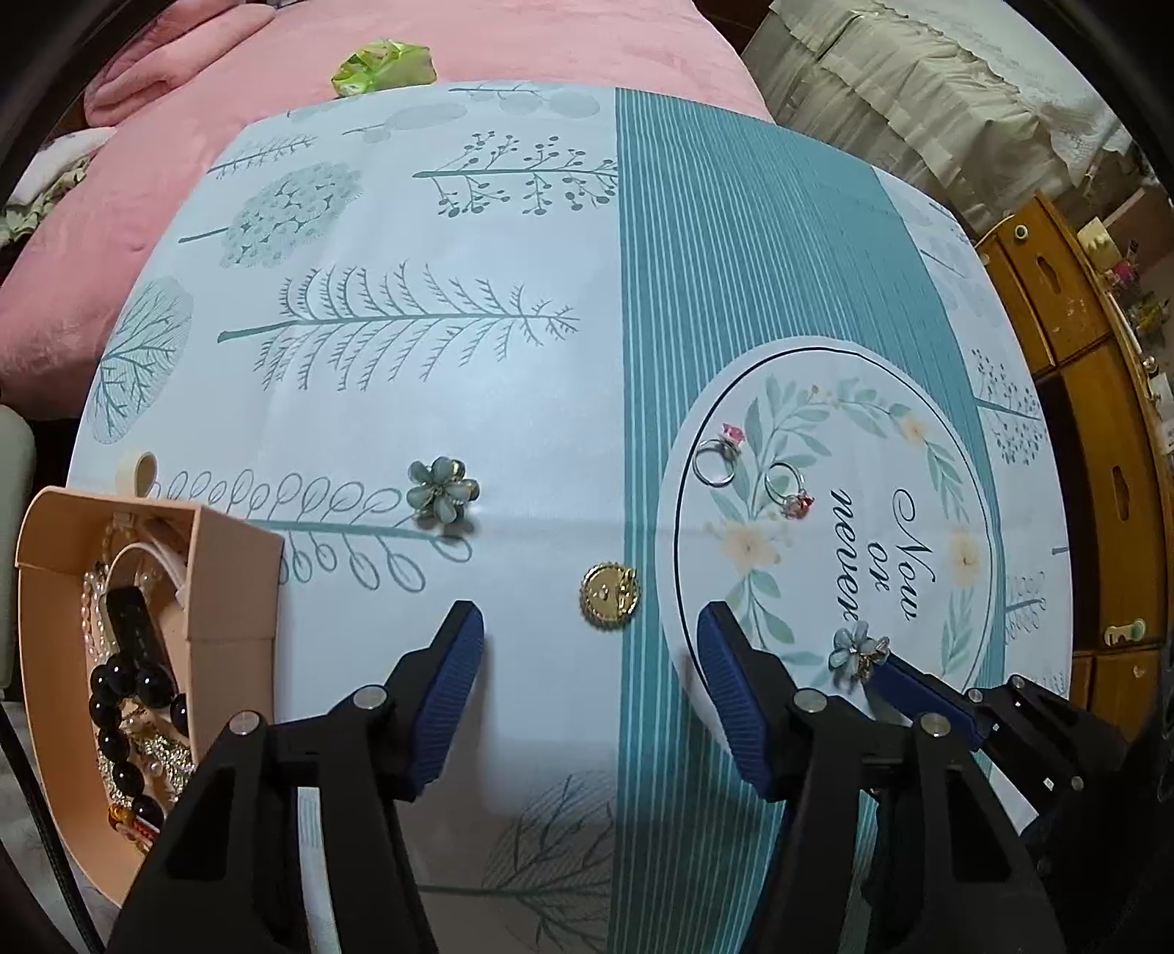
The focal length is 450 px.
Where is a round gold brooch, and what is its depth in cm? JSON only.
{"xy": [608, 593], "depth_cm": 14.1}
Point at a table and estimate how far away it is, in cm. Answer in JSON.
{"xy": [513, 382], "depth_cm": 15.6}
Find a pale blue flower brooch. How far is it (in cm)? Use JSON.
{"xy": [442, 489], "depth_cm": 13.0}
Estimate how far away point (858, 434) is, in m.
0.17
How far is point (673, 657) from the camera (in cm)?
14.0
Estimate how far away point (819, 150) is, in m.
0.24
